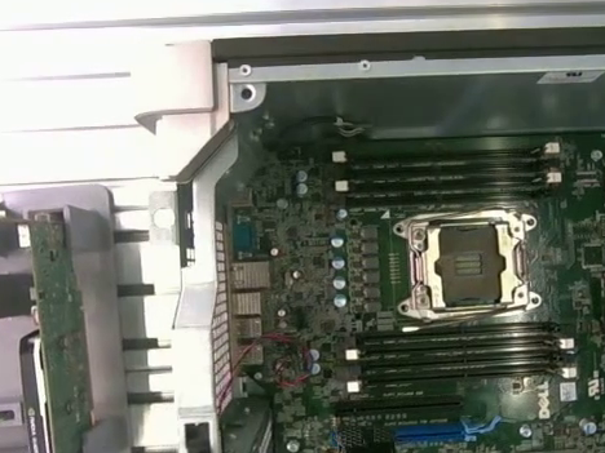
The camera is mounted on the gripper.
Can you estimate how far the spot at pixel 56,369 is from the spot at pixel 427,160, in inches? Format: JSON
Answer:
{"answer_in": 10.8}
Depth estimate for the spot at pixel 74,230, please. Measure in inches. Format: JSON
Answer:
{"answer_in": 13.8}
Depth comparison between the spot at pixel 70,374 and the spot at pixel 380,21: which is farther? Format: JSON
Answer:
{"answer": "spot at pixel 380,21"}
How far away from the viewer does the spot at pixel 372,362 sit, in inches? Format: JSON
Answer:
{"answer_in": 13.7}
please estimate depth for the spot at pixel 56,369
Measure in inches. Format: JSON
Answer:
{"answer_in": 12.2}
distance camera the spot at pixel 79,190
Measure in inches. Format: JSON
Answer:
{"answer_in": 15.2}
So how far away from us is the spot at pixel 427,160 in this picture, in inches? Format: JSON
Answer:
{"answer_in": 14.1}
